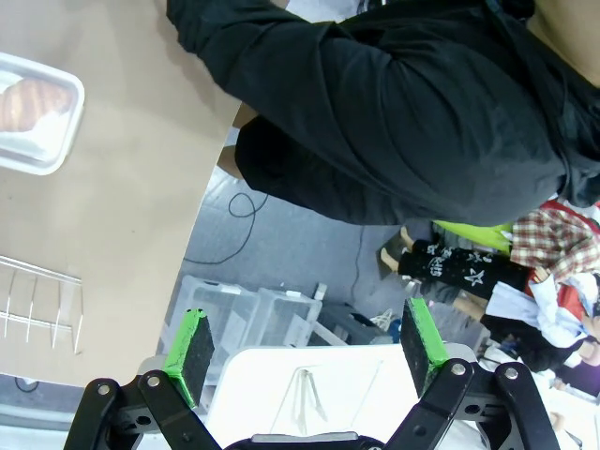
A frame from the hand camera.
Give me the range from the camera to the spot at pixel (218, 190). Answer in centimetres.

Approximately 149.9 centimetres.

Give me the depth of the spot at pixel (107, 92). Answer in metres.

0.411 metres from the camera.

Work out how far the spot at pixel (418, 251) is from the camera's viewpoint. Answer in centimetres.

It's 222.6 centimetres away.

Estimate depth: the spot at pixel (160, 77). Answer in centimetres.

About 45.2 centimetres from the camera.

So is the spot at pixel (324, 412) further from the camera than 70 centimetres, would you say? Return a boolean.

true

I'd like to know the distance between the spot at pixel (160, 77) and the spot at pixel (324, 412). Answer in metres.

~0.936 metres

